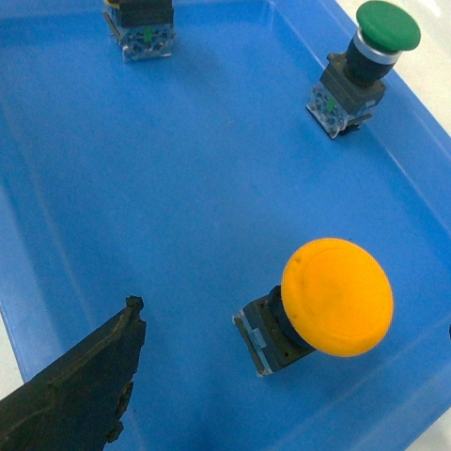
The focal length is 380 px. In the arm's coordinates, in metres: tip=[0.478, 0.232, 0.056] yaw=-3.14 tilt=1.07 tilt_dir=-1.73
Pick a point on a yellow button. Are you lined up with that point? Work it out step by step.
Yellow button: at (335, 288)
Where the gripper would land if lowered vertically: (285, 326)
Error right in the image ~ 0.016 m
Error up in the image ~ 0.012 m
Image right, in the arm's axes = (cos(yaw), sin(yaw)) = (cos(-3.14), sin(-3.14)) = (-1.000, -0.002)
Image up, in the arm's axes = (-sin(yaw), cos(yaw)) = (0.002, -1.000)
Move = error right * image right + error up * image up = 0.016 * (-1.000, -0.002) + 0.012 * (0.002, -1.000) = (-0.016, -0.012) m
Target = tip + move = (0.478, 0.232) + (-0.016, -0.012) = (0.462, 0.220) m
Length of the move = sqrt((-0.016)**2 + (-0.012)**2) = 0.02000 m
Lined up (within 0.02 m)? 0.02000 >= 0.02, so no
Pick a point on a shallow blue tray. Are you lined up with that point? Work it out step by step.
Shallow blue tray: at (168, 180)
Where the gripper would land if lowered vertically: (285, 326)
Error right in the image ~ -0.042 m
Error up in the image ~ 0.093 m
Image right, in the arm's axes = (cos(yaw), sin(yaw)) = (cos(-3.14), sin(-3.14)) = (-1.000, -0.002)
Image up, in the arm's axes = (-sin(yaw), cos(yaw)) = (0.002, -1.000)
Move = error right * image right + error up * image up = -0.042 * (-1.000, -0.002) + 0.093 * (0.002, -1.000) = (0.042, -0.093) m
Target = tip + move = (0.478, 0.232) + (0.042, -0.093) = (0.520, 0.139) m
Length of the move = sqrt(0.042**2 + (-0.093)**2) = 0.102 m
Lined up (within 0.02 m)? 0.102 >= 0.02, so no
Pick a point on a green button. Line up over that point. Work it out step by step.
Green button: at (390, 30)
Where the gripper would land if lowered vertically: (285, 326)
Error right in the image ~ 0.058 m
Error up in the image ~ 0.159 m
Image right, in the arm's axes = (cos(yaw), sin(yaw)) = (cos(-3.14), sin(-3.14)) = (-1.000, -0.002)
Image up, in the arm's axes = (-sin(yaw), cos(yaw)) = (0.002, -1.000)
Move = error right * image right + error up * image up = 0.058 * (-1.000, -0.002) + 0.159 * (0.002, -1.000) = (-0.058, -0.159) m
Target = tip + move = (0.478, 0.232) + (-0.058, -0.159) = (0.420, 0.073) m
Length of the move = sqrt((-0.058)**2 + (-0.159)**2) = 0.169 m
Lined up already (within 0.02 m)? 0.169 >= 0.02, so no
